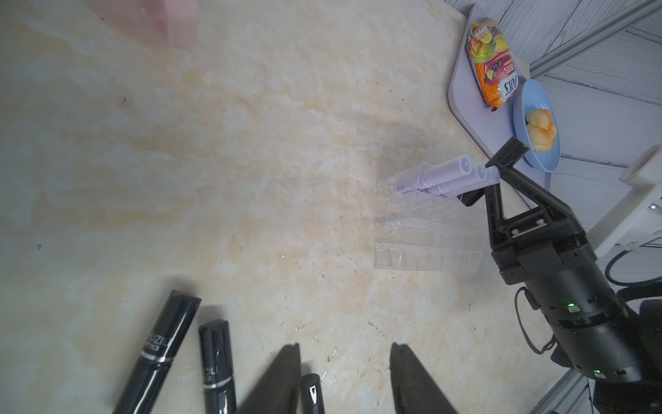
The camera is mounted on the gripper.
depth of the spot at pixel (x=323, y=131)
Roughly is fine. 248 mm
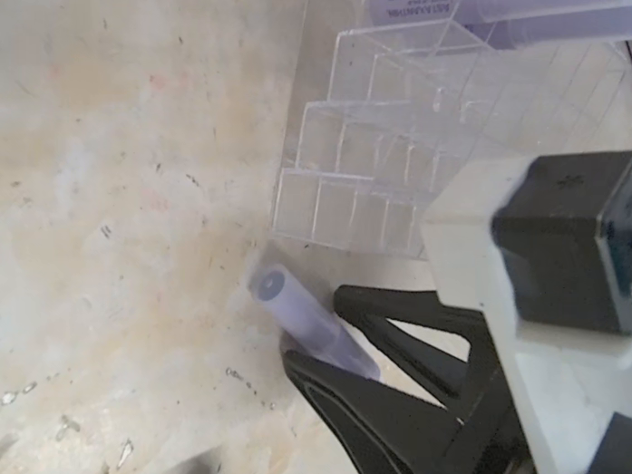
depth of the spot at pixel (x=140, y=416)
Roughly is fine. 198 mm
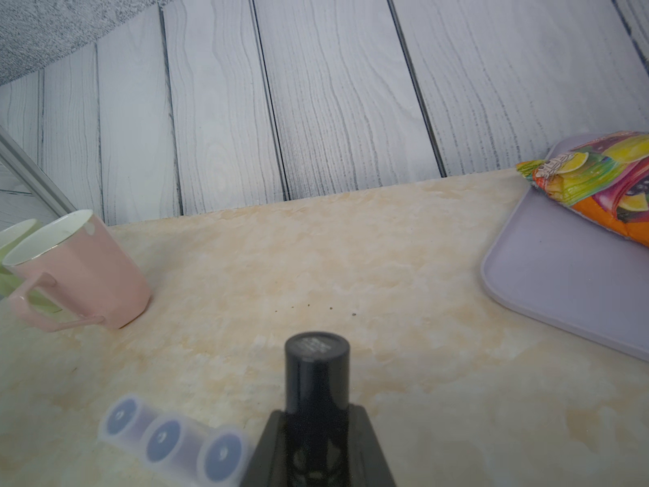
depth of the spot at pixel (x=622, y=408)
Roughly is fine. 147 mm
